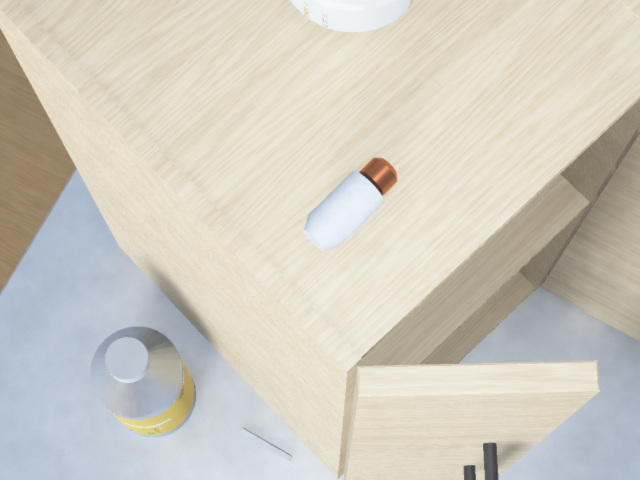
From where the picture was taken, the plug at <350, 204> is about 63.7 cm away.
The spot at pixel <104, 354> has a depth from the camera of 100.5 cm.
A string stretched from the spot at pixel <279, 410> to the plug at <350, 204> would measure 46.8 cm.
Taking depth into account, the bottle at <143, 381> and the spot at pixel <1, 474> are 20.2 cm apart.
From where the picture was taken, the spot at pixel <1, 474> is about 111.6 cm away.
